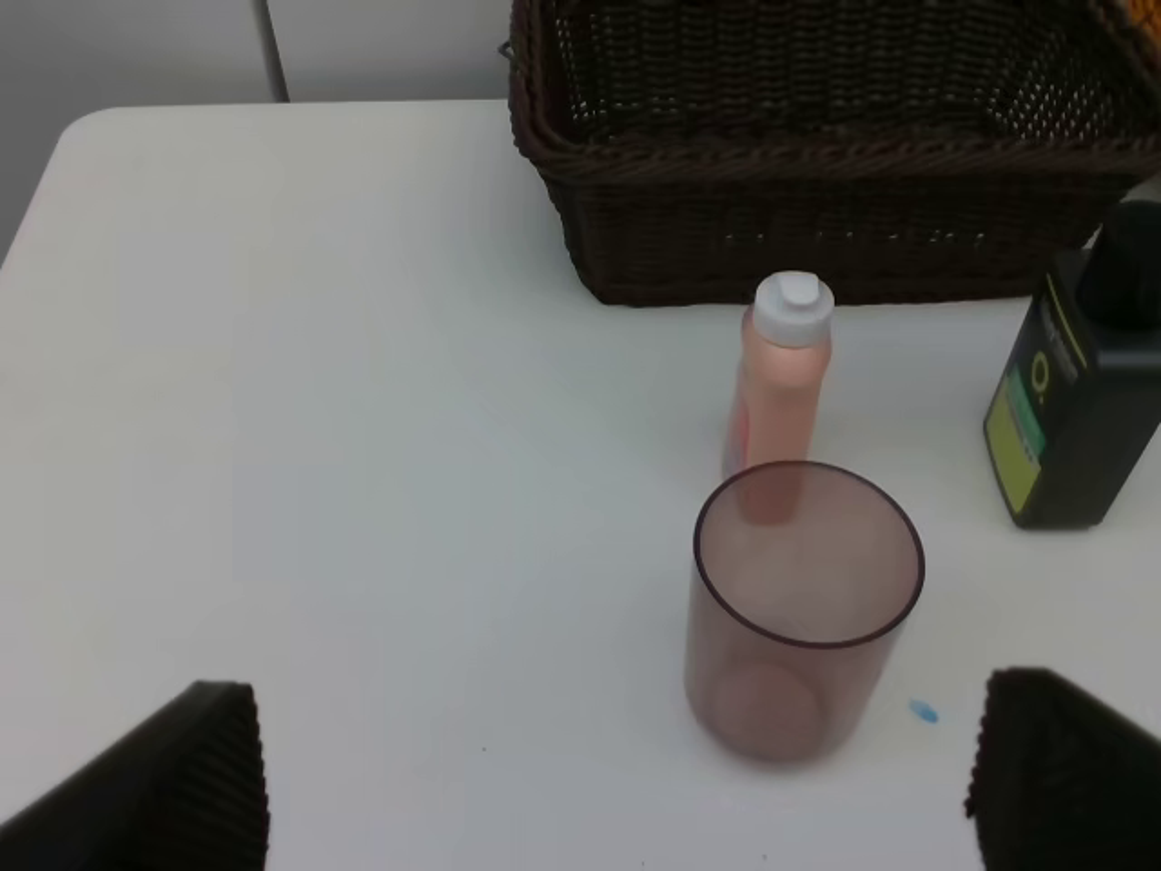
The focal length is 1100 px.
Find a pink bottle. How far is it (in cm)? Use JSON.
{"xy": [788, 318], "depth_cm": 38.9}
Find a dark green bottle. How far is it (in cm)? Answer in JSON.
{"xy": [1074, 416], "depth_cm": 40.6}
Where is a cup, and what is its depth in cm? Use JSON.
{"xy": [808, 557], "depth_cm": 38.8}
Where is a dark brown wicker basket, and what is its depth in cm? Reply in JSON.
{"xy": [904, 149], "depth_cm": 45.8}
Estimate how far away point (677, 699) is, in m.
0.41
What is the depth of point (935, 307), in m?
0.55
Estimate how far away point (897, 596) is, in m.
0.35
